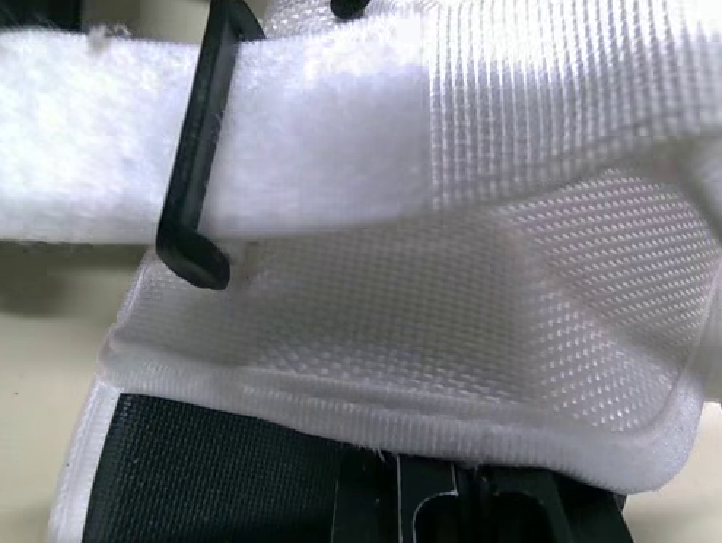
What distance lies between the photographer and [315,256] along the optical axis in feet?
0.230

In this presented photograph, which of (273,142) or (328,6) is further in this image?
(328,6)

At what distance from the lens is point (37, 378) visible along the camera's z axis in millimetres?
114

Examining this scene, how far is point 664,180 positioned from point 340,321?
40 mm

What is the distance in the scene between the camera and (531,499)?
0.060 metres

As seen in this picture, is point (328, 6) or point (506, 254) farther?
point (328, 6)

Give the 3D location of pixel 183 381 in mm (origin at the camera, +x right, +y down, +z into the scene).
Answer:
(-26, 16, 84)

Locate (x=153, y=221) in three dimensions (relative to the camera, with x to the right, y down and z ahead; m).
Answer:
(-0.022, -0.005, 0.061)

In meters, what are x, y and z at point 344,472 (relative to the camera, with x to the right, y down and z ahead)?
(-0.002, 0.026, 0.071)

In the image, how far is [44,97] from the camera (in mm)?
64

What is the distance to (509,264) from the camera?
69 millimetres

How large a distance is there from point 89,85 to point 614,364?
0.229 ft

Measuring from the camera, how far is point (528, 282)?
69mm

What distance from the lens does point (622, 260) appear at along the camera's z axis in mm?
75

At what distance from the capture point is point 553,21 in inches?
2.21

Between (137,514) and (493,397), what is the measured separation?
0.057 meters

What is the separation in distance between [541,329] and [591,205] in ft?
0.062

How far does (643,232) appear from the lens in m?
0.076

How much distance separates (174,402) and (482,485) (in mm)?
49
